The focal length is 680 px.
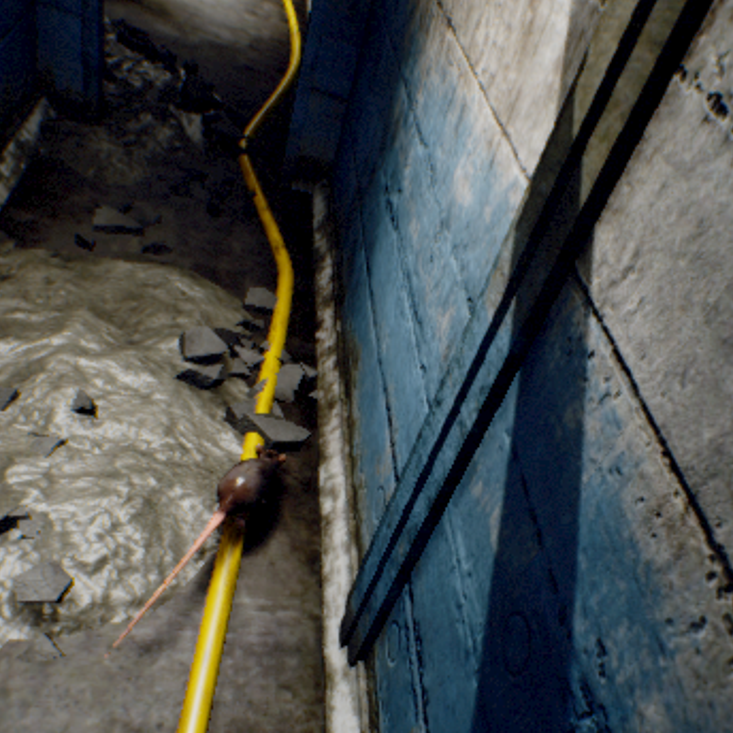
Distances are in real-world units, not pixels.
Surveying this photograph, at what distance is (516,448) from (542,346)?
0.66 feet

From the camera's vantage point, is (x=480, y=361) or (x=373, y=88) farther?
(x=373, y=88)

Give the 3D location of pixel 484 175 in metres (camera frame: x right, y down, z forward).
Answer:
(0.31, -0.47, 1.80)

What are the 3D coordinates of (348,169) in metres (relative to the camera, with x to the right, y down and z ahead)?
(-0.07, -1.07, 4.11)

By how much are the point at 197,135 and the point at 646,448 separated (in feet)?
15.0

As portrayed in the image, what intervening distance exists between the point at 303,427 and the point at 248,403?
0.26m

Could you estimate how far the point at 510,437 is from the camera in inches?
52.8

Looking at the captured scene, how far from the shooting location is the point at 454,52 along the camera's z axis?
2.29 m

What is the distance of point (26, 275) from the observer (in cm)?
325

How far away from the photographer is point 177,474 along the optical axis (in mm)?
2575

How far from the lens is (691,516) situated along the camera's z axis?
2.57 feet

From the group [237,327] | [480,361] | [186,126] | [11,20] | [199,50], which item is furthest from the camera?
[199,50]

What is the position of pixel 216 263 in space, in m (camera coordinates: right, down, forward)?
(-0.78, -0.52, 3.94)

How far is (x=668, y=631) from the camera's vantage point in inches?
30.6

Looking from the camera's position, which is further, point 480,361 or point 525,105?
point 525,105

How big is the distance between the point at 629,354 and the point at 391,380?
1.39m

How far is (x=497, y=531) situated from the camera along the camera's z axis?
1.31m

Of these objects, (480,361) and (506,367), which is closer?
(506,367)

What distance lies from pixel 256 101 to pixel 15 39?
7.24 ft

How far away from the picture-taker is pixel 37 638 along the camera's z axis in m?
2.06

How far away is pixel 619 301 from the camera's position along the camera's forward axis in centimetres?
106

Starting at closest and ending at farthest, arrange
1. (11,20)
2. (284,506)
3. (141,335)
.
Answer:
(284,506) → (141,335) → (11,20)

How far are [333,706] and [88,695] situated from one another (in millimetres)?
703
